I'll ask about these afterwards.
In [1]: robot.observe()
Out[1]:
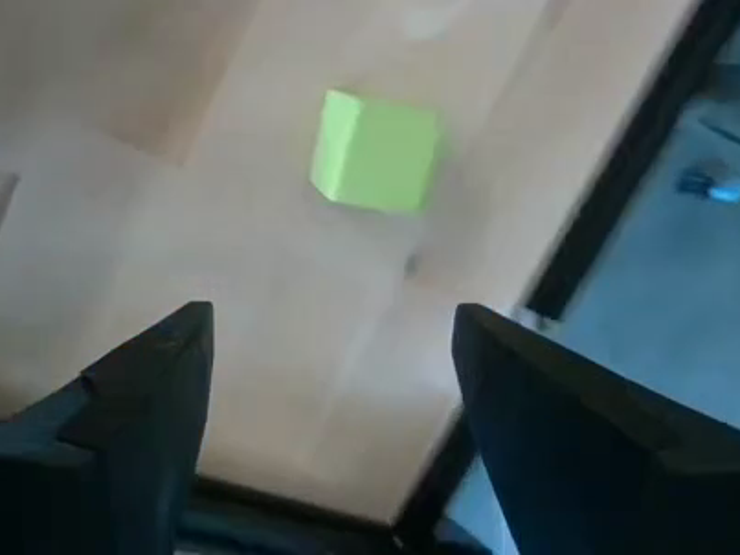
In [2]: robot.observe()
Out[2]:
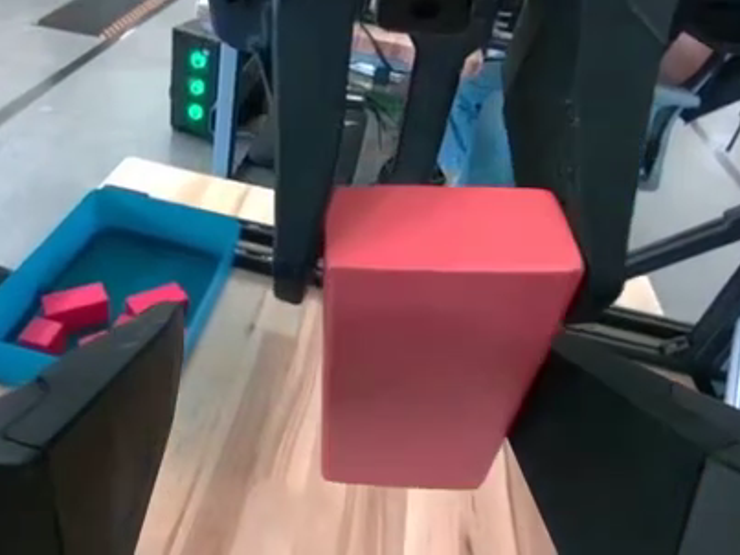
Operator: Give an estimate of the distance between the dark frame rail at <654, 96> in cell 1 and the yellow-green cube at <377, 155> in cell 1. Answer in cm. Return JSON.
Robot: {"value_cm": 12.3}
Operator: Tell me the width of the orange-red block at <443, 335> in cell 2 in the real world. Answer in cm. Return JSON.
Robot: {"value_cm": 3.2}
